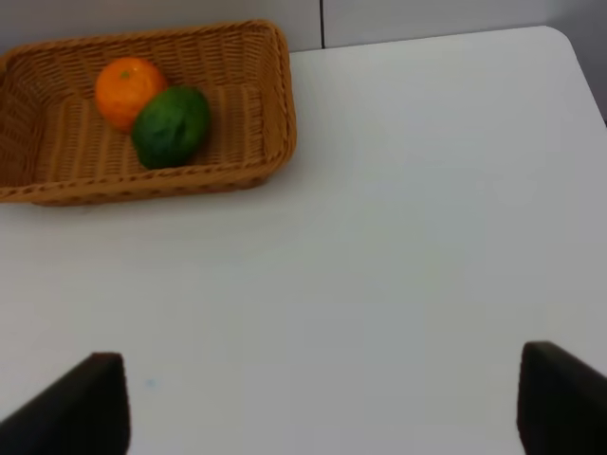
distance gripper fingertips→the green fruit at (169, 130), in centimeters?
44.5 cm
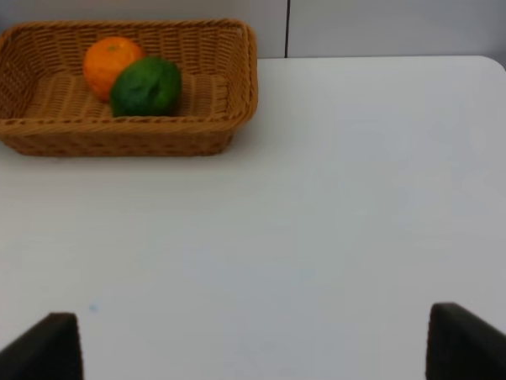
distance gripper fingertips→the green fruit at (146, 90), in centimeters?
43.5 cm
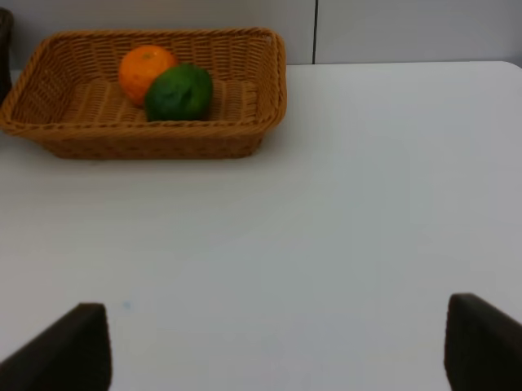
distance gripper fingertips→the green lime-like fruit at (178, 95), in centimeters?
43.5 cm
